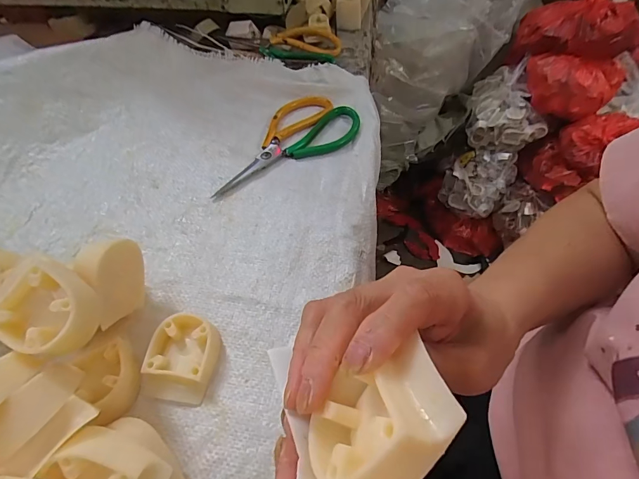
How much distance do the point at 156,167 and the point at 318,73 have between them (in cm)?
23.9

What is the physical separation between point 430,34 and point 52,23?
2.614 ft

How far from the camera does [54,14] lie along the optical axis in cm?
63.6

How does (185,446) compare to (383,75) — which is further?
(383,75)

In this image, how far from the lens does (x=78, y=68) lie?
0.46 metres

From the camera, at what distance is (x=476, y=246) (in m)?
1.18

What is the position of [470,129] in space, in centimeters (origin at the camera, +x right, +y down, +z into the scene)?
(44.9, -32.8, 111.5)

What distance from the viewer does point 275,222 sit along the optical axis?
0.37m

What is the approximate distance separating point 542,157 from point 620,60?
0.29m

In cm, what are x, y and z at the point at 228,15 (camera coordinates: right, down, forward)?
(-13.7, -33.8, 56.3)

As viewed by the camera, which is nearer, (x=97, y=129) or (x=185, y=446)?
(x=185, y=446)

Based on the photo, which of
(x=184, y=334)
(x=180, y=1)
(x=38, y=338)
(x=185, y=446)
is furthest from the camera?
(x=180, y=1)

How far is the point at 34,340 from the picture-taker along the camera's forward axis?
214 millimetres

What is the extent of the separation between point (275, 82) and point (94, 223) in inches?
11.01

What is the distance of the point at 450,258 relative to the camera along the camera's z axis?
1.19 m

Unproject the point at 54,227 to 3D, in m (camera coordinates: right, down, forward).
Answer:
(-0.265, -0.012, 0.374)

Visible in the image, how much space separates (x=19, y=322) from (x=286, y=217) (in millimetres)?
218

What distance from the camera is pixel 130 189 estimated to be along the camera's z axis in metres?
0.40

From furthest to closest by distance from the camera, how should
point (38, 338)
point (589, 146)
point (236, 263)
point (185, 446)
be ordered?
point (589, 146) > point (236, 263) > point (185, 446) > point (38, 338)

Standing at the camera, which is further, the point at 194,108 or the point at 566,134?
the point at 566,134

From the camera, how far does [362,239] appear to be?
0.36m

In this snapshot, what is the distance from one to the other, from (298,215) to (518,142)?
92.3cm

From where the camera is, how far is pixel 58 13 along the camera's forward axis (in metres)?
0.64
